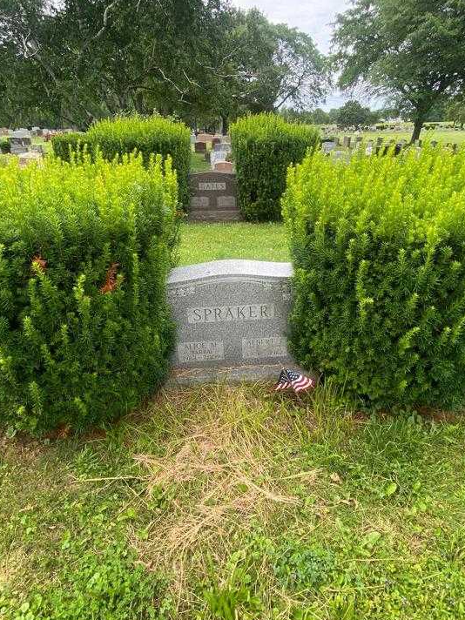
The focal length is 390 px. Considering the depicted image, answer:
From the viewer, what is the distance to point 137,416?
289cm

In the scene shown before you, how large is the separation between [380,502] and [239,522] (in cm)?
83

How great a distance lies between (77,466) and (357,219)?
2.29 metres

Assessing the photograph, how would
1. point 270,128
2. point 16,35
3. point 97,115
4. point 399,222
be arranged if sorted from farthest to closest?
point 97,115 > point 16,35 > point 270,128 > point 399,222

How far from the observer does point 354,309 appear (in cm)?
243

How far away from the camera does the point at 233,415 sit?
9.26 ft

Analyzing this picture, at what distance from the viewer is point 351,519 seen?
2229mm

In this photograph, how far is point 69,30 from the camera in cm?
1603

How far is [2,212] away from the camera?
79.0 inches

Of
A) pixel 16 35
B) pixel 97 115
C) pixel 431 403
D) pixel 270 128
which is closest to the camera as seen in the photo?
pixel 431 403

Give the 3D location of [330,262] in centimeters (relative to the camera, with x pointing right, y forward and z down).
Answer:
(62, 241, -30)

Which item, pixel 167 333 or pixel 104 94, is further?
pixel 104 94

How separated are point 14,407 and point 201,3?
19.7 m

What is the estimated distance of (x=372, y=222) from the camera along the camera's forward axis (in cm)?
217

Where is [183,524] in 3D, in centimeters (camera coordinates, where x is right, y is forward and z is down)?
(-26, 221, 116)

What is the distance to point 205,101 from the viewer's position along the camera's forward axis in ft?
65.5

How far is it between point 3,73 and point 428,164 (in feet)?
63.6

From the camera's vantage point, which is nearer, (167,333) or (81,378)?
(81,378)

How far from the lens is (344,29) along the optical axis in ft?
73.9

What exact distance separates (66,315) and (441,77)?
24.3m

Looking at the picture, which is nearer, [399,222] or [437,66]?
[399,222]

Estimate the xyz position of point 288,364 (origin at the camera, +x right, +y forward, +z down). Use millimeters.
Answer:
(463, 3204, 433)

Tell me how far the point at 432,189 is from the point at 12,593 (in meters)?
3.13
